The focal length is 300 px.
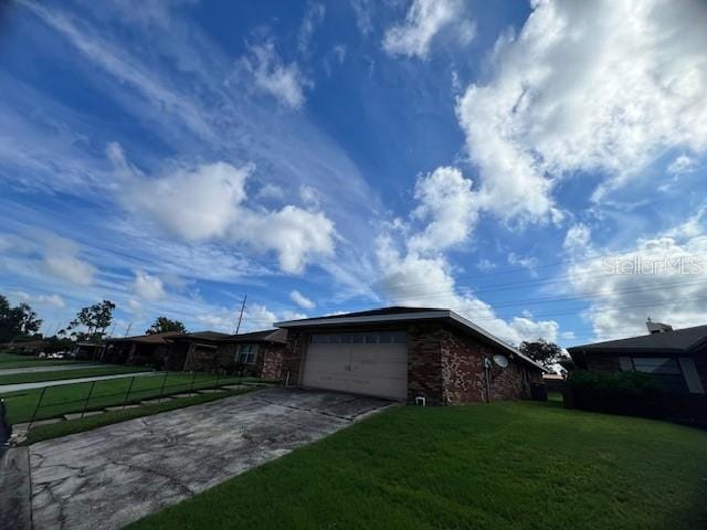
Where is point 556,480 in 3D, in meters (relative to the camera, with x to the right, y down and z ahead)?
(2.97, 3.16, 4.35)

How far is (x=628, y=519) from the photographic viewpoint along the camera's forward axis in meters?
3.44

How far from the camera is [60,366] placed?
30.4 m

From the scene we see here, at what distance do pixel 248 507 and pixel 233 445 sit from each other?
9.48ft

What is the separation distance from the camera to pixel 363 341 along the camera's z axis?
472 inches

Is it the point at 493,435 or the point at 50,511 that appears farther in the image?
the point at 493,435

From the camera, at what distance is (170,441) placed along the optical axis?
22.8 ft

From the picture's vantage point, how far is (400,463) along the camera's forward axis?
16.6 ft

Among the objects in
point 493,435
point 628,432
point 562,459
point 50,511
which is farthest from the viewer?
point 628,432

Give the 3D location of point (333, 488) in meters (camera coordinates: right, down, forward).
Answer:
(-0.30, 3.23, 4.29)

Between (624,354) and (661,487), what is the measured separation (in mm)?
13196

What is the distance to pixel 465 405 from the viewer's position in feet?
33.0

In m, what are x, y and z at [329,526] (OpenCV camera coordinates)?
(-0.27, 3.02, 3.43)

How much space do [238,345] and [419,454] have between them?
2034 cm

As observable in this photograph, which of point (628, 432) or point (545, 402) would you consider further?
point (545, 402)

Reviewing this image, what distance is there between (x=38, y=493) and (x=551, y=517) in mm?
7615

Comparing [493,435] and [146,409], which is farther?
[146,409]

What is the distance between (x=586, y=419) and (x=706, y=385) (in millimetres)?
7397

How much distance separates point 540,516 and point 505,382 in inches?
530

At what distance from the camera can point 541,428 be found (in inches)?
288

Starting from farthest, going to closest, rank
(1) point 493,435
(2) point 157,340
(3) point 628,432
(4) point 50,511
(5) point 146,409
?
(2) point 157,340 > (5) point 146,409 > (3) point 628,432 > (1) point 493,435 > (4) point 50,511

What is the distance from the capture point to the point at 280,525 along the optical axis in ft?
11.5

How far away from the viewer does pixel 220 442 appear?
22.0 ft
